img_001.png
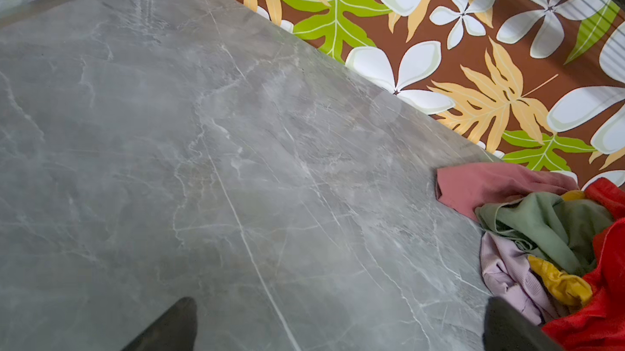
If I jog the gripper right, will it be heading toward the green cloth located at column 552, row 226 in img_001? yep
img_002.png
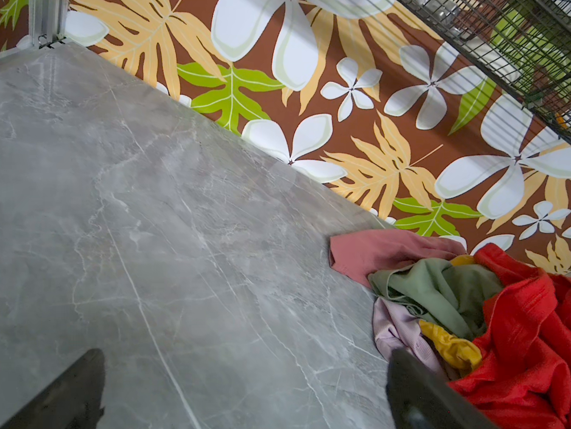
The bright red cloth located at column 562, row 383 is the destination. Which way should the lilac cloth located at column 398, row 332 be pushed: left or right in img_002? right
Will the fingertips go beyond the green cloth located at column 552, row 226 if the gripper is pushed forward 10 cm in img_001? nope
